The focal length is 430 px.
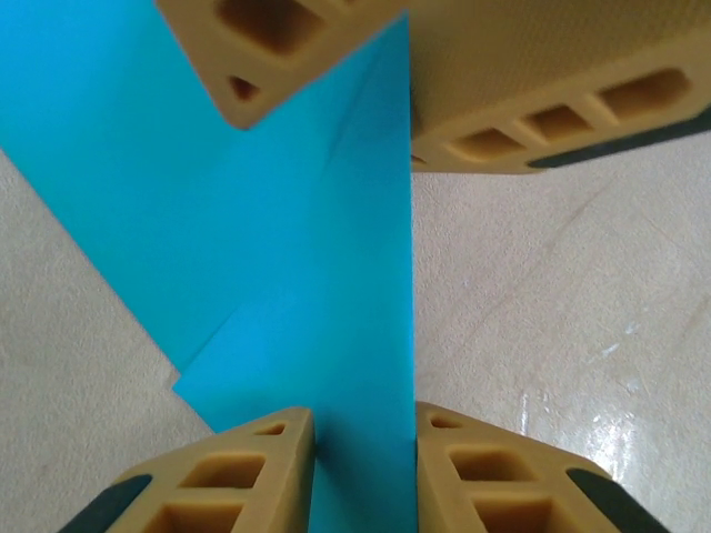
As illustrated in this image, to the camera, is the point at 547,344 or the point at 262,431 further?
the point at 547,344

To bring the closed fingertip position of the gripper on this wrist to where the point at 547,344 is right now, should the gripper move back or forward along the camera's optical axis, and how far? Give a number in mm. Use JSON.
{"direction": "forward", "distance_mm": 26}

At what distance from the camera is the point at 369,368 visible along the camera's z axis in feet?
0.27

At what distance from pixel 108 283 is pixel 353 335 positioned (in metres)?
0.08

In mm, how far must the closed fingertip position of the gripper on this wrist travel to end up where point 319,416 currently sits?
9

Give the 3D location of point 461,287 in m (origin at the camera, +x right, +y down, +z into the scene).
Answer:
(0.032, 0.007, 0.125)

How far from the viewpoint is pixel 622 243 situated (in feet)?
0.44

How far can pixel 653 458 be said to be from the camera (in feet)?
0.36

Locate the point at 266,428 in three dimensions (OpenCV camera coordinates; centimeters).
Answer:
(-1.6, 3.1, 8.1)

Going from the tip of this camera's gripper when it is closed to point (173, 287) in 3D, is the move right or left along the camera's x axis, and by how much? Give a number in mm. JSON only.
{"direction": "left", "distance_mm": 45}

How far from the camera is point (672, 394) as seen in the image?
4.60 inches

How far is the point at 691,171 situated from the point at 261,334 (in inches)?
5.90

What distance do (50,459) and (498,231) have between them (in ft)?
0.44

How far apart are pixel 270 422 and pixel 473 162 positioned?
0.06m

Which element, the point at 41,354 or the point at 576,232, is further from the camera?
the point at 576,232

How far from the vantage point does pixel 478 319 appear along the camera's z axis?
0.12 metres

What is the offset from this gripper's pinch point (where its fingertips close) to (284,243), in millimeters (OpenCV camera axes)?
(-16, -39, 4)

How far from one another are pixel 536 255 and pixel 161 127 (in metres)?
0.11

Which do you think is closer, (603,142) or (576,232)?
(603,142)

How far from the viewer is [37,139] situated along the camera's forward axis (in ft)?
0.40

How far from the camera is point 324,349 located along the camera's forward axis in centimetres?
9.0

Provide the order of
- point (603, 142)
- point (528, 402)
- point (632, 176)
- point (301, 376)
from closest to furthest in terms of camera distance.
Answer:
point (603, 142)
point (301, 376)
point (528, 402)
point (632, 176)

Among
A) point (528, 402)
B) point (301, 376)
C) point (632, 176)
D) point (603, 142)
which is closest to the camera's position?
point (603, 142)

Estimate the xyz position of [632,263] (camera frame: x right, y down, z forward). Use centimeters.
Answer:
(8.6, 0.0, 13.1)

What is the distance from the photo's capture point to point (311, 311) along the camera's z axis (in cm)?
9.3

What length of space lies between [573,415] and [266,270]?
0.291 ft

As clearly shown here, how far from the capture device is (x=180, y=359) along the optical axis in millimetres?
110
